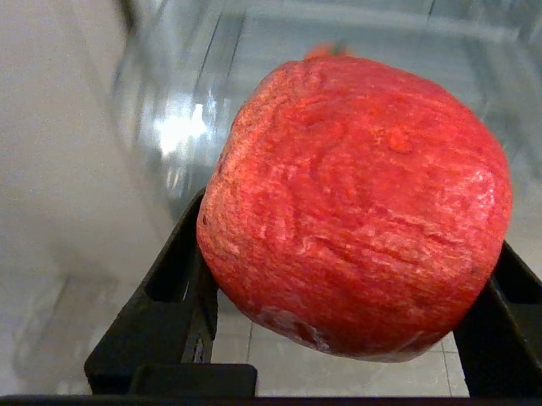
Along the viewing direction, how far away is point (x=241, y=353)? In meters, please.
Looks like 1.007 meters.

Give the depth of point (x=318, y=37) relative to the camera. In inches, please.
The depth is 21.2 inches.

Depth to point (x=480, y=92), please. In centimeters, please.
I'd say 48.4 centimeters.

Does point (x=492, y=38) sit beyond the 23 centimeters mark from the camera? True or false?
true

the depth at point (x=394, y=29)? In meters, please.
Its depth is about 0.559 meters.

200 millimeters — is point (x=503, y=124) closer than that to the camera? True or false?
false

